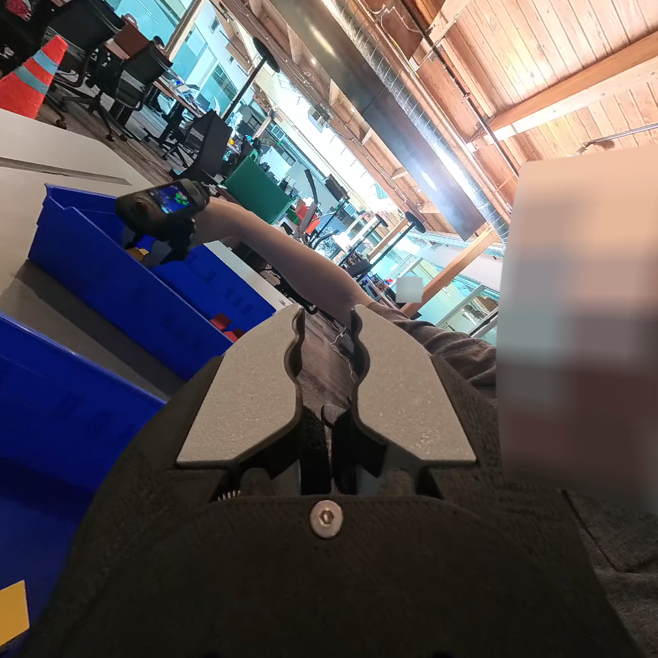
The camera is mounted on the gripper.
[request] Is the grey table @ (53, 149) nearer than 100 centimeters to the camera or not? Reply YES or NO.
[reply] YES
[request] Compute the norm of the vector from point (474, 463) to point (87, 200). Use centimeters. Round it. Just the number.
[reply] 51
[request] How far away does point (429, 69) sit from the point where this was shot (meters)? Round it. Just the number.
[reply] 3.41
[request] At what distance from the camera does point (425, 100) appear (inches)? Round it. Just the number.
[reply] 131
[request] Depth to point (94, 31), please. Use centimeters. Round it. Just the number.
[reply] 202
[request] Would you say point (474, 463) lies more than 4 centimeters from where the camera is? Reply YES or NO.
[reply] YES
